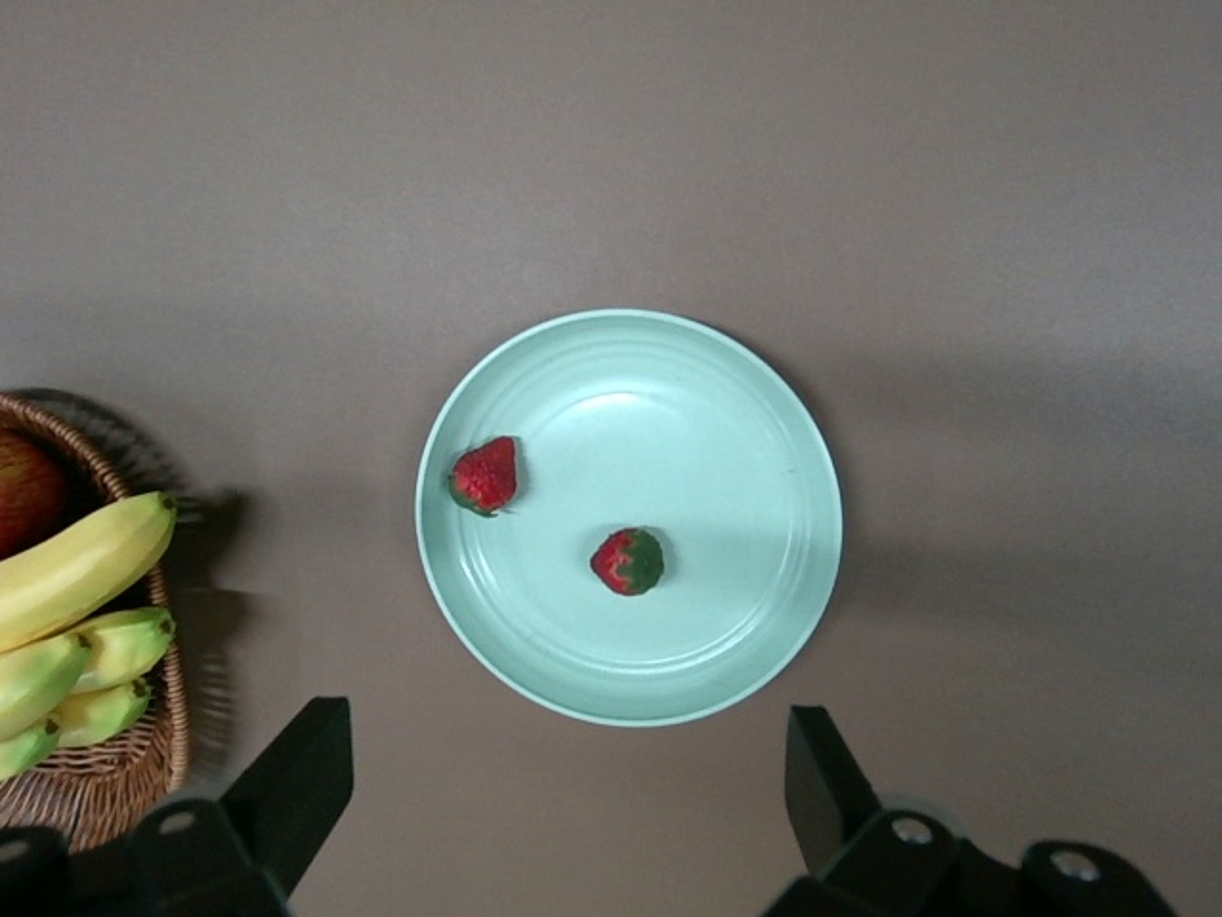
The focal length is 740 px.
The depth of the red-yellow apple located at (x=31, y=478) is 37 cm.
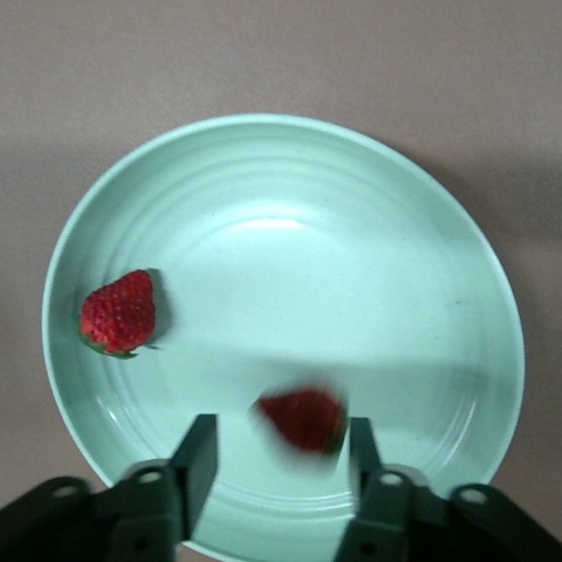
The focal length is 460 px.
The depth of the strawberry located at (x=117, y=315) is 19 cm.
